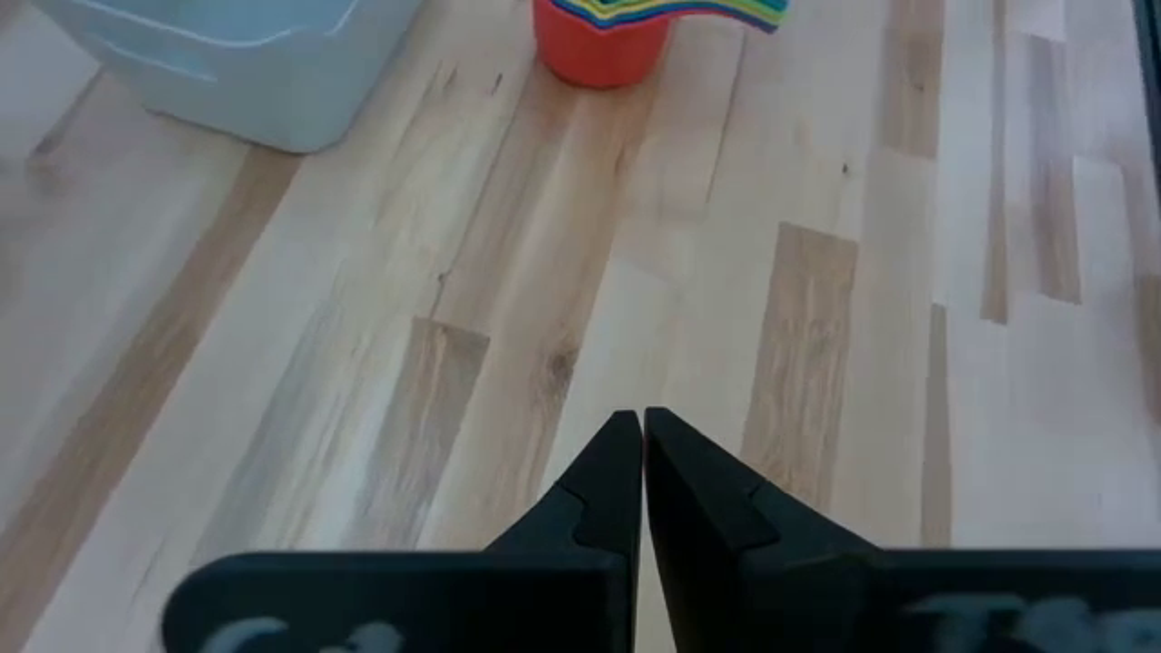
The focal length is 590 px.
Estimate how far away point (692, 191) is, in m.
0.33
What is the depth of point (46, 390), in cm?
26.2
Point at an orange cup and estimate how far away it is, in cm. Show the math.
Location: (599, 57)
Opposite edges: (537, 39), (659, 57)
Span in the image = √((659 - 537)² + (57 - 39)²) = 123 px
True span ≈ 7.2 cm
Depth = focal length × true span / span in the image = 590 × 7.2 / 123 = 34.5 cm
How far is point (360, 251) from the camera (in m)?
0.30
